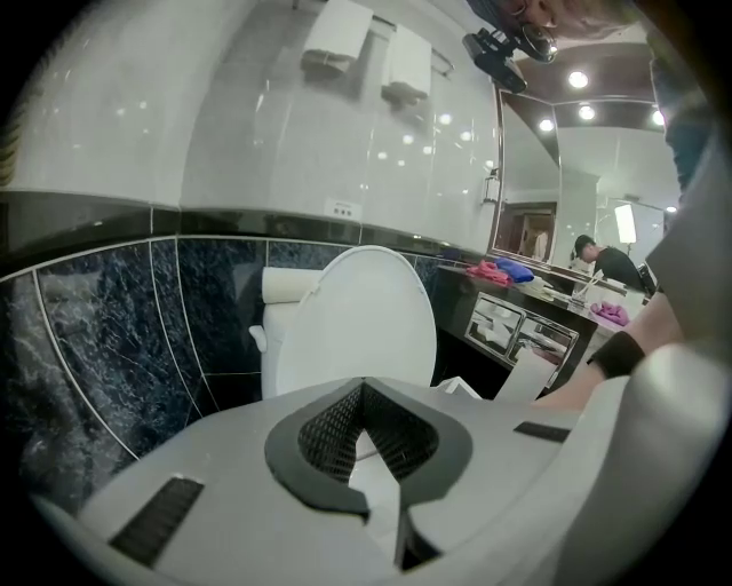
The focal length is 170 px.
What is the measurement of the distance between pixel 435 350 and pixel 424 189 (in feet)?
1.613

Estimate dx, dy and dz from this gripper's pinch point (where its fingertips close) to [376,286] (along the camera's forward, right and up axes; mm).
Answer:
(202, 18, 60)

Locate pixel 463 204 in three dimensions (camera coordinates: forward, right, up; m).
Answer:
(0.596, 0.407, 0.347)

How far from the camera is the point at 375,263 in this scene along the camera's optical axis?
0.998 ft

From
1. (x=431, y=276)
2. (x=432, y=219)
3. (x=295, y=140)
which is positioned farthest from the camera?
(x=431, y=276)

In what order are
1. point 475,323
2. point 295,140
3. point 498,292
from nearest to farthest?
point 295,140
point 498,292
point 475,323

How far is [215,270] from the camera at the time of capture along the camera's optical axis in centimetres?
33.8

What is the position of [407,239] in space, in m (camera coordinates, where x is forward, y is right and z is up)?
(0.532, 0.145, 0.163)

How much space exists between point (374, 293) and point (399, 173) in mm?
391

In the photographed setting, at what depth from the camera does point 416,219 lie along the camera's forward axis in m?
0.526

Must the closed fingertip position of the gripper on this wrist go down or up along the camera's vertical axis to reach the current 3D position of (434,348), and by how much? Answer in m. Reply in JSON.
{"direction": "down", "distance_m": 0.082}

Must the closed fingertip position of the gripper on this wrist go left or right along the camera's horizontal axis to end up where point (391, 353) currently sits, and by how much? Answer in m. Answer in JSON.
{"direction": "right", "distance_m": 0.054}

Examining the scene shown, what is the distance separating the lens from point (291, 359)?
243 mm

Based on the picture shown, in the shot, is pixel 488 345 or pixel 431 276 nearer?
pixel 488 345

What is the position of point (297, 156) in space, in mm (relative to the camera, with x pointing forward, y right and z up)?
(335, -152, 318)

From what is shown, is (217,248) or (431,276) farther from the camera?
(431,276)

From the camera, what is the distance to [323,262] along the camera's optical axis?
0.447 m

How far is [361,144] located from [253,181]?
0.956ft

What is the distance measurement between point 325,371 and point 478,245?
828 millimetres

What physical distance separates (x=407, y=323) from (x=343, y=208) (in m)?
0.324

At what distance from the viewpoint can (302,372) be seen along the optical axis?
10.00 inches

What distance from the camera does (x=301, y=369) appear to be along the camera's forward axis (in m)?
0.253

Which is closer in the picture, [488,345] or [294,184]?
[294,184]

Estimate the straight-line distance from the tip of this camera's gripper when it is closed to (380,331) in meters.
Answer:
0.225

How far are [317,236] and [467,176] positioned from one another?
641 millimetres

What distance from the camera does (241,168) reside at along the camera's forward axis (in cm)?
29.3

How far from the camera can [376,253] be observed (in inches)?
11.84
